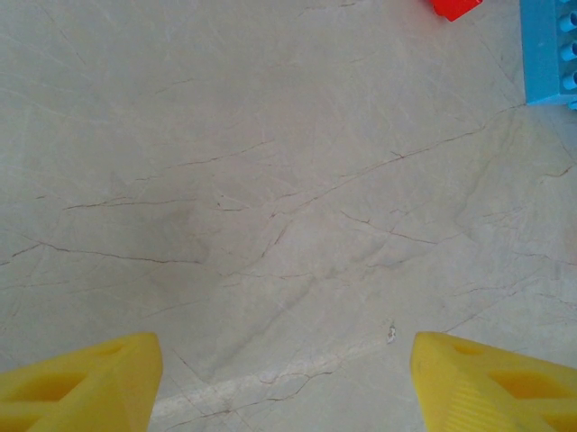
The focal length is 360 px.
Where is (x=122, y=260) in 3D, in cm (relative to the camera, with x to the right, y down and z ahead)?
(-6.5, 1.7, 14.1)

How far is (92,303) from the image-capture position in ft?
0.452

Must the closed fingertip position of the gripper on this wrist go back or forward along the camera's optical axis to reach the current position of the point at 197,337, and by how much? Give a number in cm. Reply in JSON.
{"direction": "forward", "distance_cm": 5.8}

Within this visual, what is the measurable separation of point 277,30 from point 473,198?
140 millimetres

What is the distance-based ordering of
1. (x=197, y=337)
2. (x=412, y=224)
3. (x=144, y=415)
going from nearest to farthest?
(x=144, y=415) < (x=197, y=337) < (x=412, y=224)

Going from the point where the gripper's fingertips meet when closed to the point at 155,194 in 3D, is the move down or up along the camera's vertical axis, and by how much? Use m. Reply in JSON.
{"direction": "up", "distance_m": 0.044}

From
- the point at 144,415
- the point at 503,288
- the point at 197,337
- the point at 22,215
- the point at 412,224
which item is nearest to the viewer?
the point at 144,415

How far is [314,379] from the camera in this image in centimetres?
16.9

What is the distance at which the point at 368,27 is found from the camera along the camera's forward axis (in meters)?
0.177

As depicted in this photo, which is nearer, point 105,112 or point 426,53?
point 105,112

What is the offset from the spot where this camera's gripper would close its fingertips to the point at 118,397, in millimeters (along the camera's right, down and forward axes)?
(-34, 1, -22)

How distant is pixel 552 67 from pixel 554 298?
14.0 centimetres

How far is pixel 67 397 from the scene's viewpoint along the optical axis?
0.198 feet

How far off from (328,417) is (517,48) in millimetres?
235

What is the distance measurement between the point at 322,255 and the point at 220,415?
0.085 m

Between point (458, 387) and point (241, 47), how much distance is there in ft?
0.490

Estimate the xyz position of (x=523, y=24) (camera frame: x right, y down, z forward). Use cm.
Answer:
(14.4, -11.6, 21.1)

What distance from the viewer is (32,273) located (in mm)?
131

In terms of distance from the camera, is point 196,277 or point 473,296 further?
point 473,296

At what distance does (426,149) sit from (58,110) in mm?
172

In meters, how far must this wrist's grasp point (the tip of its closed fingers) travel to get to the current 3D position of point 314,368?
0.086

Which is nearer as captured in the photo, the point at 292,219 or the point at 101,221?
the point at 101,221

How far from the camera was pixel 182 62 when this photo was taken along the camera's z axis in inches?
5.83

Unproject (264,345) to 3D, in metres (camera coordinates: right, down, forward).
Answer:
(-0.009, 0.058, 0.161)

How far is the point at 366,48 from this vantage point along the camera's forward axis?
177 mm

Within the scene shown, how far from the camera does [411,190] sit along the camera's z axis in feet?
0.611

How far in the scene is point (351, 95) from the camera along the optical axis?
0.571 ft
